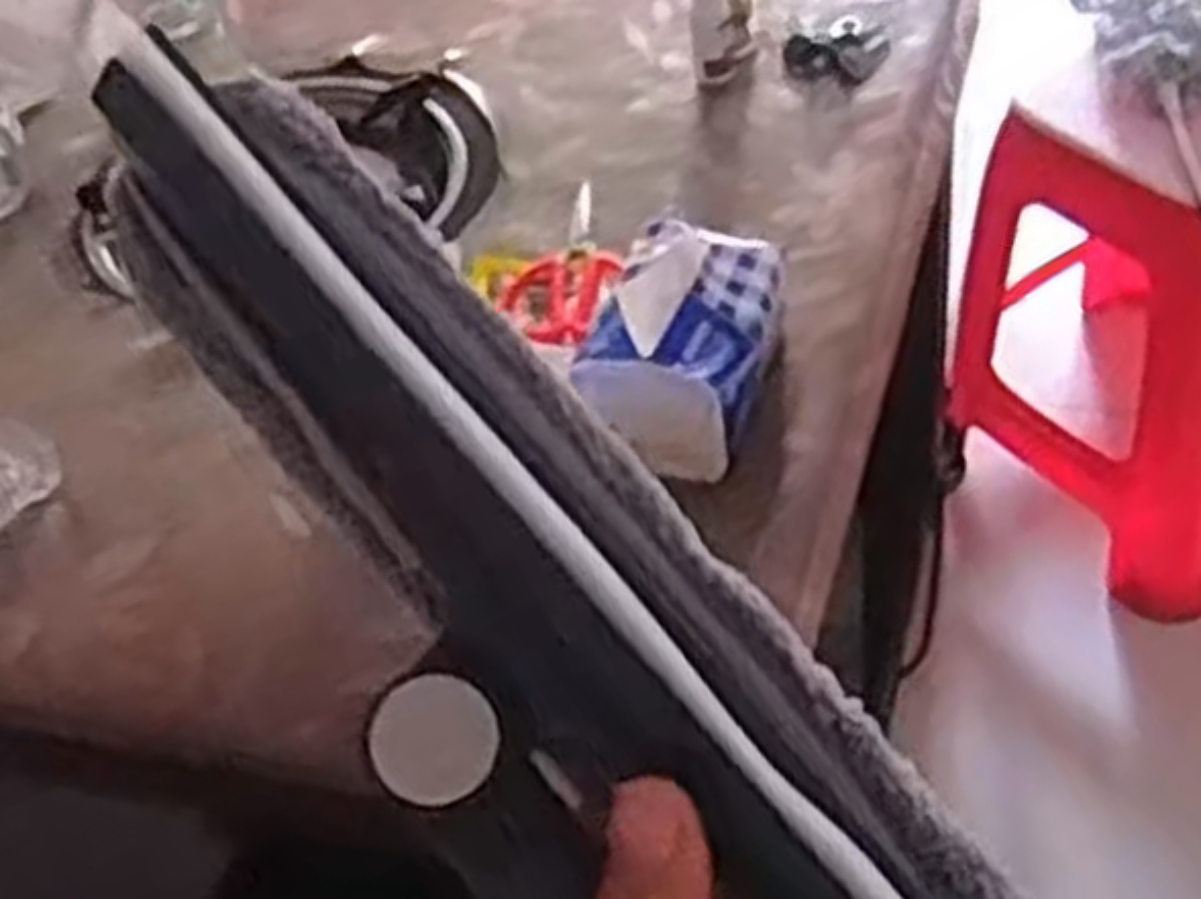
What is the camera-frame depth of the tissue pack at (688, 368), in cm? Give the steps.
Edge pixels: (750, 237), (654, 474)
Actual span across the line of sight ≈ 14.7 cm
Apparent span = √((750 - 654)² + (474 - 237)²) = 256 px
Focal length ≈ 1610 px
Depth = focal length · actual span / apparent span = 1610 · 14.7 / 256 = 92.4 cm
